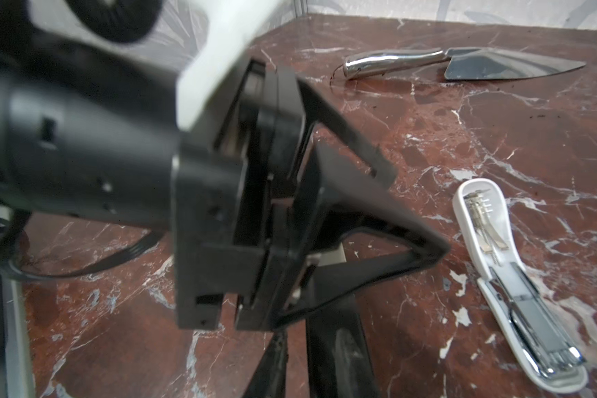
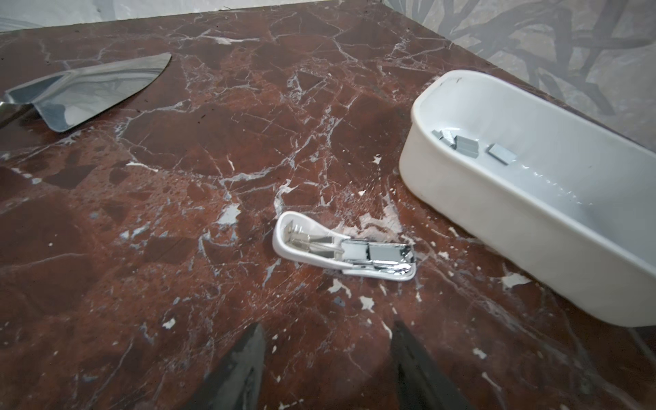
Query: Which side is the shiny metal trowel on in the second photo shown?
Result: left
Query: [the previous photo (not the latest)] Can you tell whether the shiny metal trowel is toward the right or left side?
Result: right
